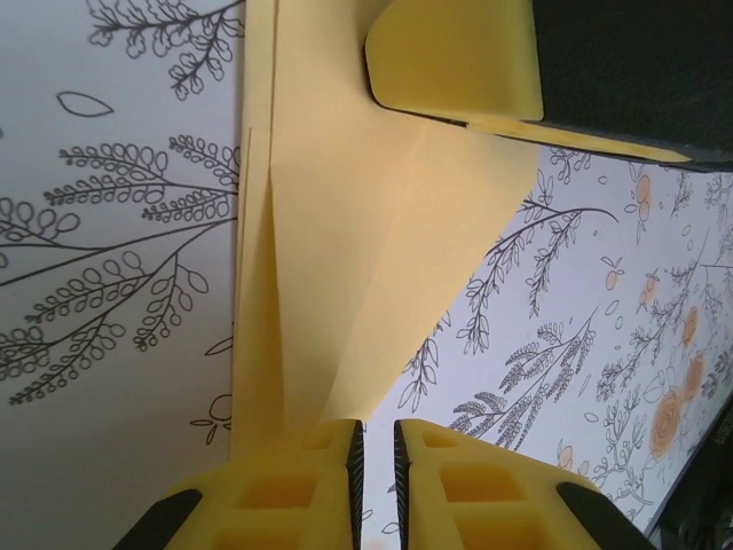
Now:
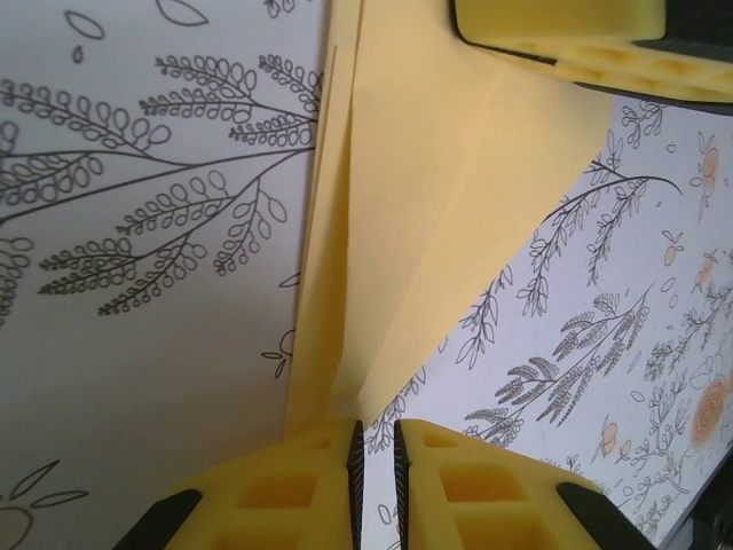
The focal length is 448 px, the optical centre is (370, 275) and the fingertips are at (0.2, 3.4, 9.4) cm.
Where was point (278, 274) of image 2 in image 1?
[204, 343]
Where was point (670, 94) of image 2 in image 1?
[580, 145]
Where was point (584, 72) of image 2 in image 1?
[498, 128]
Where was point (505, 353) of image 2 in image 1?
[449, 392]
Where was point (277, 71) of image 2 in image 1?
[189, 150]
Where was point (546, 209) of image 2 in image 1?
[483, 249]
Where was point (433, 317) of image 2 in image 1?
[385, 357]
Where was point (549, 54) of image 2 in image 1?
[459, 118]
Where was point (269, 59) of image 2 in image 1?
[180, 139]
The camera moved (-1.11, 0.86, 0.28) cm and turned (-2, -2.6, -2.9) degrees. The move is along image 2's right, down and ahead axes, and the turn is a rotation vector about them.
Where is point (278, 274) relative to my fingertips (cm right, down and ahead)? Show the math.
In image 1: (204, 343)
Lens distortion: small
Corrected for the turn = (204, 343) rotated by (2, 2.6, 2.9) degrees = (225, 318)
Disparity in x = 225 - 278 = -53 px
Pixels from centre = 225 - 370 = -145 px
Depth = (focal length × move right - pixels from centre × move ahead) / disparity = (448 × (-1.11) - (-145) × 0.28) / (-53) = (-497.28 - (-40.6)) / (-53) = -456.68 / (-53) = 8.6 cm
Right of the camera = (x - centre x) × depth / focal length = (278 - 370) × 8.6 / 448 = -1.8 cm
Down from the camera = (y - centre y) × depth / focal length = (274 - 275) × 8.6 / 448 = 0.0 cm
From the fingertips = (right, down, depth) - fingertips = (-1.8, 0.0, 8.6) - (0.2, 3.4, 9.4) = (-2.0, -3.4, -0.8) cm
If I closed now, would that point be between the fingertips? no
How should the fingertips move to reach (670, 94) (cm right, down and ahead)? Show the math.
In image 1: (580, 145)
Lens distortion: small
Corrected for the turn = (580, 145) rotated by (2, 2.6, 2.9) degrees = (615, 136)
Disparity in x = 615 - 670 = -55 px
Pixels from centre = 615 - 370 = 245 px
Depth = (focal length × move right - pixels from centre × move ahead) / disparity = (448 × (-1.11) - 245 × 0.28) / (-55) = (-497.28 - 68.6) / (-55) = -565.88 / (-55) = 10.3 cm
Right of the camera = (x - centre x) × depth / focal length = (670 - 370) × 10.3 / 448 = 6.9 cm
Down from the camera = (y - centre y) × depth / focal length = (94 - 275) × 10.3 / 448 = -4.2 cm
From the fingertips = (right, down, depth) - fingertips = (6.9, -4.2, 10.3) - (0.2, 3.4, 9.4) = (6.7, -7.6, 0.9) cm
If I closed now, would that point be between the fingertips? no
